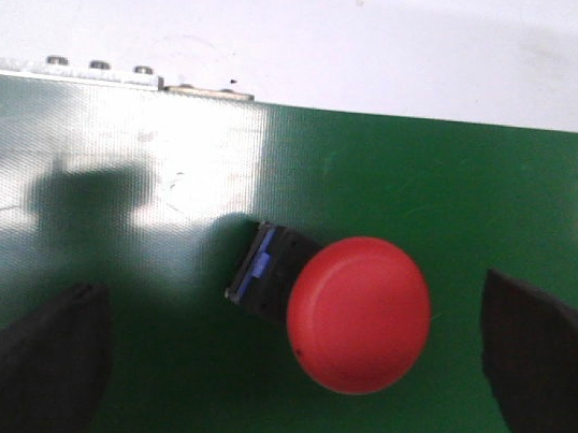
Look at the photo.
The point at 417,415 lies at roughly 8.6 inches from the camera.
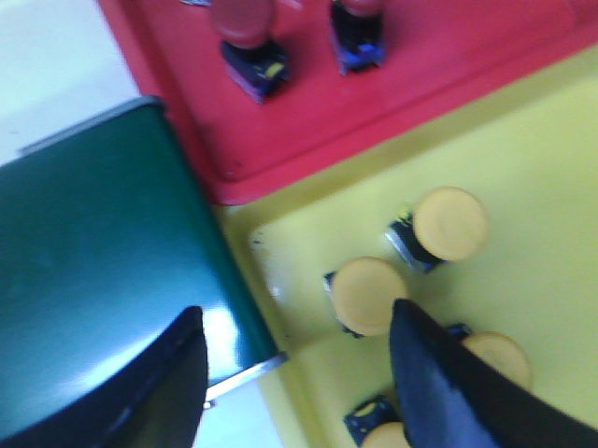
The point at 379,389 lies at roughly 11.5 inches from the camera.
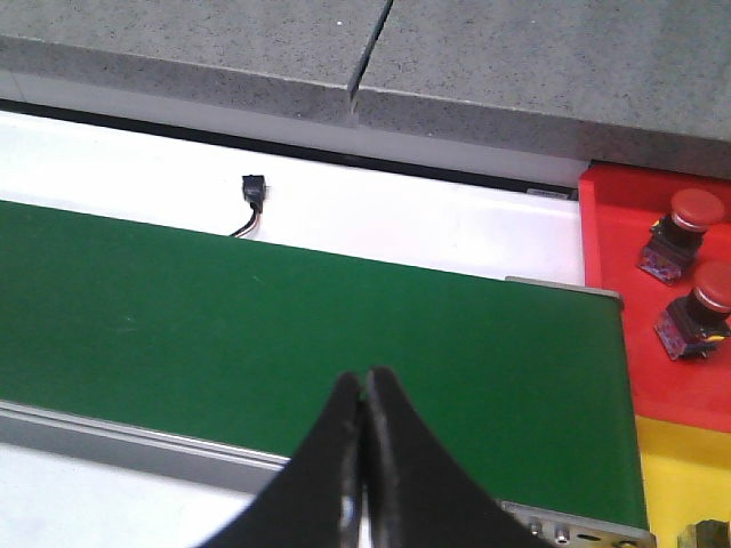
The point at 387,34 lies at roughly 21.6 inches from the camera.
